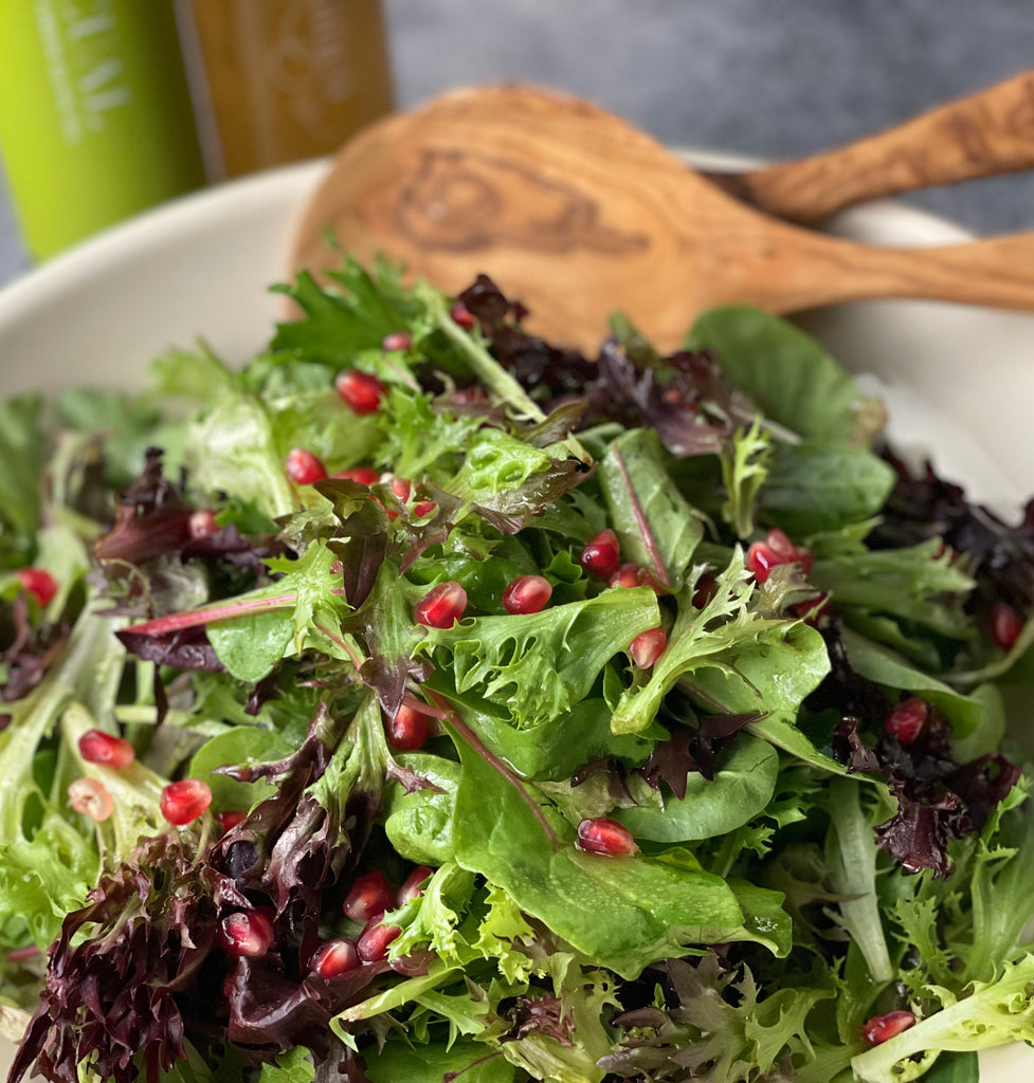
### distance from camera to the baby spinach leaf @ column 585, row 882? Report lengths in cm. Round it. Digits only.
26

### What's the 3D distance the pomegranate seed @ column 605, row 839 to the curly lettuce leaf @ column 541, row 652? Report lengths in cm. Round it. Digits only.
3

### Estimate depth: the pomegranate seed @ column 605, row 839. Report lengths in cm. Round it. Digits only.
27

